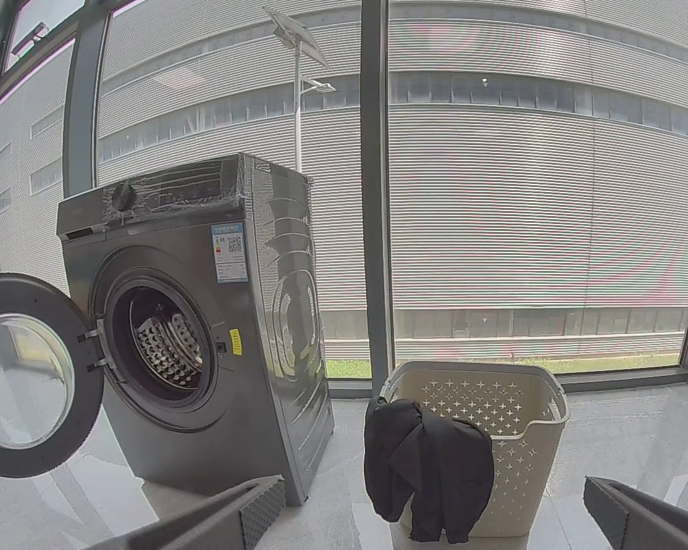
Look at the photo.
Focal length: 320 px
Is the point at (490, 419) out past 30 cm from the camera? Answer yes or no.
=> yes
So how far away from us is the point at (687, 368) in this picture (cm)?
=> ~90.6 cm
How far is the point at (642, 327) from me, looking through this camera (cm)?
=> ~100.6 cm
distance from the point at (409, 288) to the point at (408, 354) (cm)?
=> ~27.7 cm
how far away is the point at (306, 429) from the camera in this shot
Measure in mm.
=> ~800 mm
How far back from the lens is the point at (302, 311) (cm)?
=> ~86.1 cm
